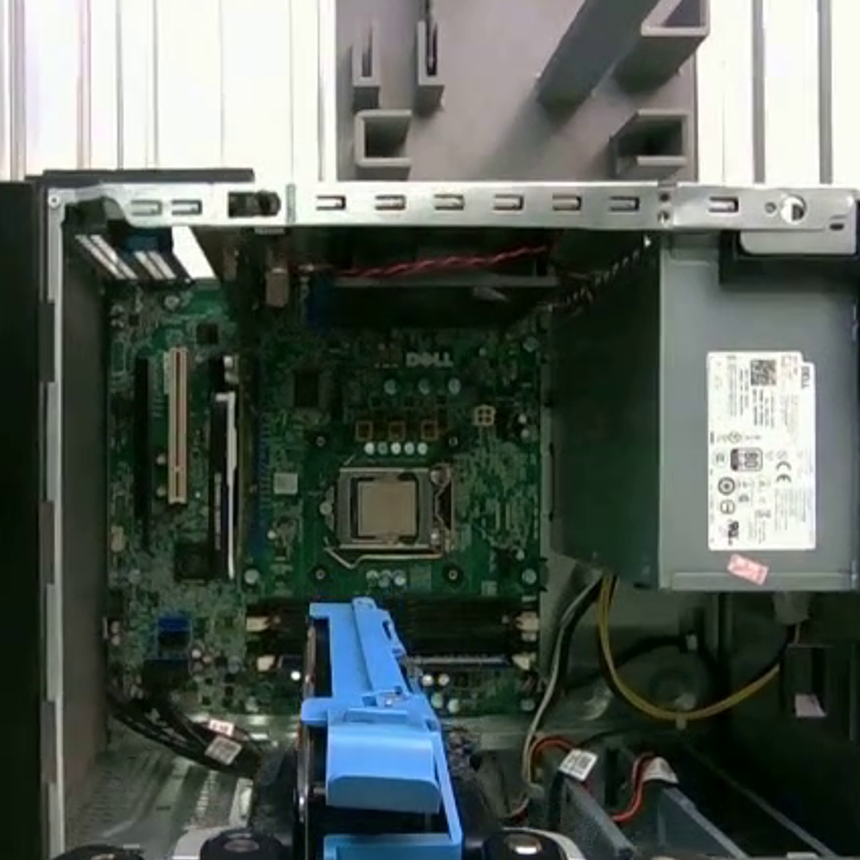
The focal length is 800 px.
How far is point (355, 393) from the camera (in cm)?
45.0
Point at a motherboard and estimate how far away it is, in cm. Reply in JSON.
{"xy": [302, 454], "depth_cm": 45.1}
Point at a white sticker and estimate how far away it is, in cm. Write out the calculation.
Position in the image: (759, 389)
Edge pixels: (760, 352), (762, 548)
Span in pixels = √((762 - 760)² + (548 - 352)²) = 196 px
True span ≈ 7.7 cm
Distance = focal length × true span / span in pixels = 800 × 7.7 / 196 = 31.4 cm
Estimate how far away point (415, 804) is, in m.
0.119
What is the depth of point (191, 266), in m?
0.420
